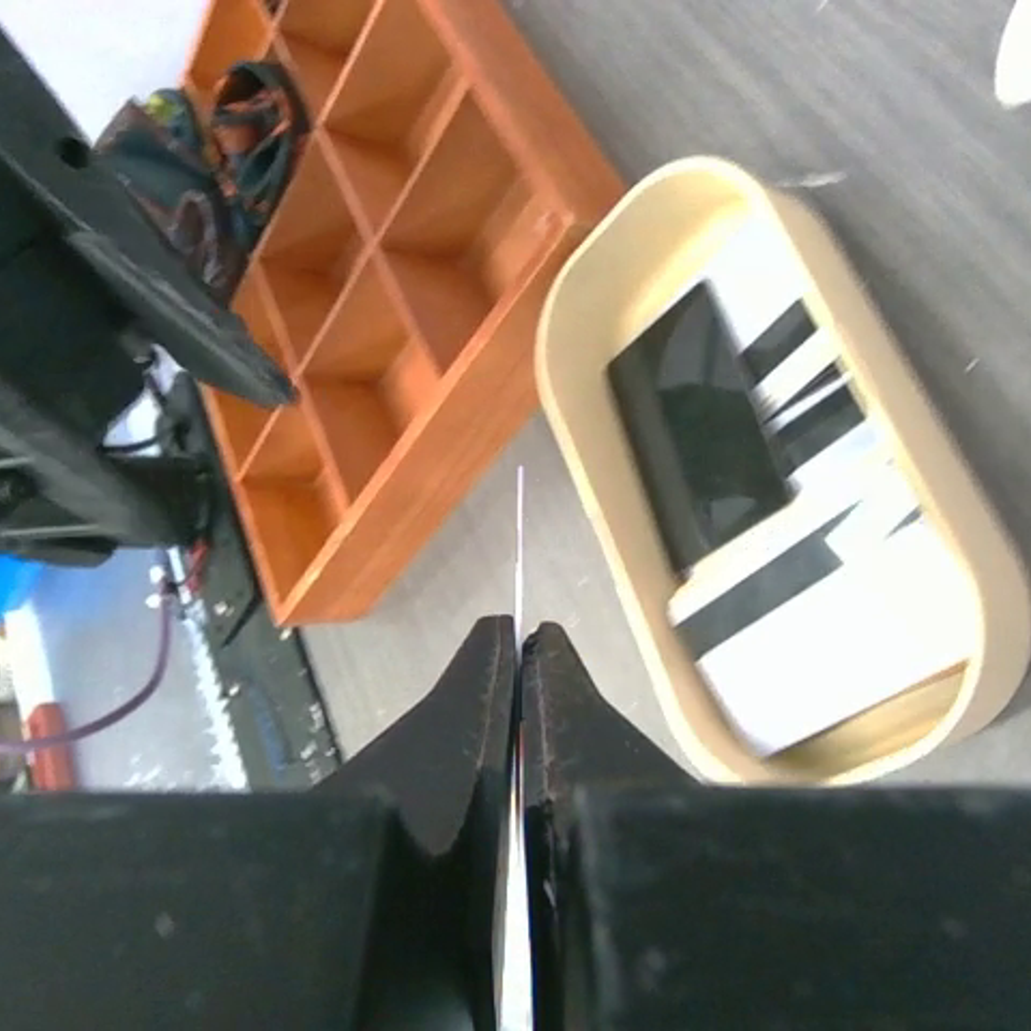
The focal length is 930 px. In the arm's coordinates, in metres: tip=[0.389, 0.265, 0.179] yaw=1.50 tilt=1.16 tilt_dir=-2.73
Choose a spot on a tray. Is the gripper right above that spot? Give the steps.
Tray: pixel (701, 198)
Going straight down, the gripper lands at: (896, 621)
Gap right in the image ~ -0.063 m
Gap up in the image ~ 0.136 m
Image right, in the arm's axes = (cos(yaw), sin(yaw)) = (cos(1.50), sin(1.50)) = (0.071, 0.997)
Image up, in the arm's axes = (-sin(yaw), cos(yaw)) = (-0.997, 0.071)
Move = gap right * image right + gap up * image up = -0.063 * (0.071, 0.997) + 0.136 * (-0.997, 0.071) = (-0.140, -0.053) m
Target = tip + move = (0.389, 0.265) + (-0.140, -0.053) = (0.249, 0.212) m
Length of the move = sqrt((-0.140)**2 + (-0.053)**2) = 0.150 m
Lined up (within 0.02 m)? 0.150 >= 0.02, so no
